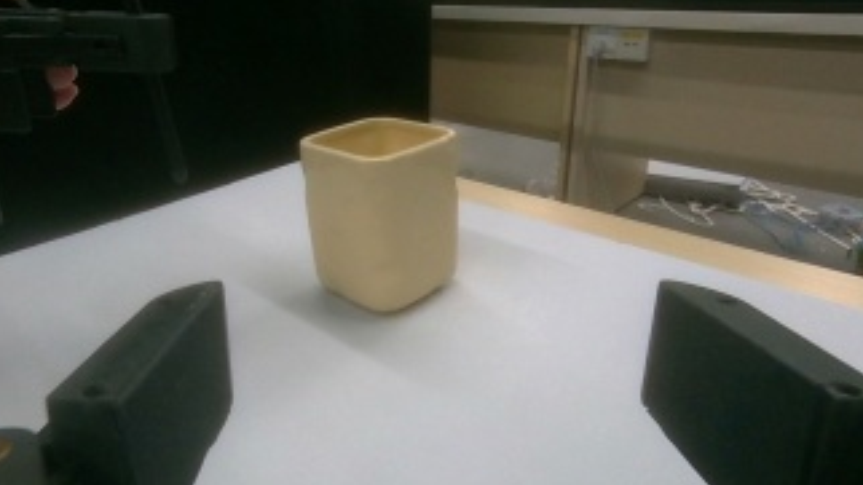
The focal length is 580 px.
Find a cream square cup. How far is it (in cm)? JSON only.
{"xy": [379, 162], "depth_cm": 33.8}
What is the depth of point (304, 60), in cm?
112.0
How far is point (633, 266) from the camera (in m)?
0.437
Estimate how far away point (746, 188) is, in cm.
216.3
